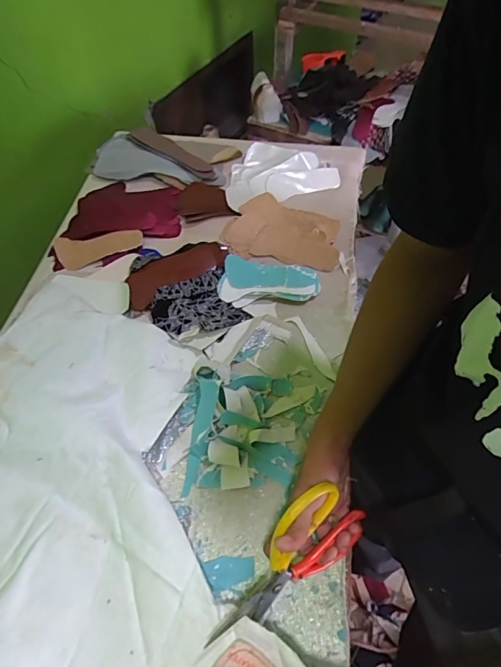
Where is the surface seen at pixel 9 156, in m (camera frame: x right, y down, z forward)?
(-0.677, -0.499, 1.199)

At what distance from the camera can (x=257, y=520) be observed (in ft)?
1.850

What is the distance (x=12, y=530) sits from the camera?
0.548m

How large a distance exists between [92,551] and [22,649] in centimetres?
11.1

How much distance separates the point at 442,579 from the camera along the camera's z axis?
0.427m

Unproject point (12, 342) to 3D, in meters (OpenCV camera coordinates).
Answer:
(-0.384, 0.015, 0.686)

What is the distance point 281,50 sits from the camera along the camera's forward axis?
125.3 cm

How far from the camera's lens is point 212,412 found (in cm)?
62.8

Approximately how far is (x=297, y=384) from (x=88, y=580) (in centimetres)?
38.2

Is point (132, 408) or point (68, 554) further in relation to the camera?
point (132, 408)

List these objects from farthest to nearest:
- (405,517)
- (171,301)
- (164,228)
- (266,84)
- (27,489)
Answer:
(266,84), (164,228), (171,301), (27,489), (405,517)

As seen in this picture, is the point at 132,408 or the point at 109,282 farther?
the point at 109,282

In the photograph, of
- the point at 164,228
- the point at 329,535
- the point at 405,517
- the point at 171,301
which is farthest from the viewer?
the point at 164,228

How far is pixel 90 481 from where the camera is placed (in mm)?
573

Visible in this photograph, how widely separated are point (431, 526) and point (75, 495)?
43.9 cm

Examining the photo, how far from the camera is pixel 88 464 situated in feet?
1.901

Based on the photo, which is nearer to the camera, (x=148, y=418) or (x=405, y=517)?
(x=405, y=517)

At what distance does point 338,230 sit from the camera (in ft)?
2.713

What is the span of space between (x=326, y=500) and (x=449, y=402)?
16.2 cm

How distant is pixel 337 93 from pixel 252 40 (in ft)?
2.345

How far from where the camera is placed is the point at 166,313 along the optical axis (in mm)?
734

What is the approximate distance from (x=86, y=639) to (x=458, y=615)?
0.404 metres

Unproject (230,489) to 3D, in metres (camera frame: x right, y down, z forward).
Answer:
(-0.028, 0.214, 0.584)
